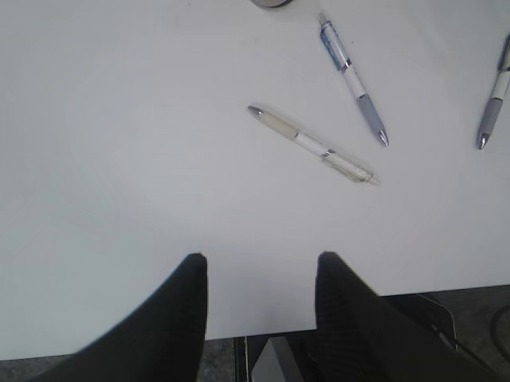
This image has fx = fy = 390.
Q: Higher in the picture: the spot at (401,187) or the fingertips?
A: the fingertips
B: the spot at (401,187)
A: B
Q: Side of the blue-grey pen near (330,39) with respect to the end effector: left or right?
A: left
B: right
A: B
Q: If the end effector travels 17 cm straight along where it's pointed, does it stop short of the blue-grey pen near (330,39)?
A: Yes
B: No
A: A
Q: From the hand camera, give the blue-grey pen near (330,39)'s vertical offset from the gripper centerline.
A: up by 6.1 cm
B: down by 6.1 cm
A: A
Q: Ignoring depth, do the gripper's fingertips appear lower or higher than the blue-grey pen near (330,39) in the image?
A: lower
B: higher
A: A
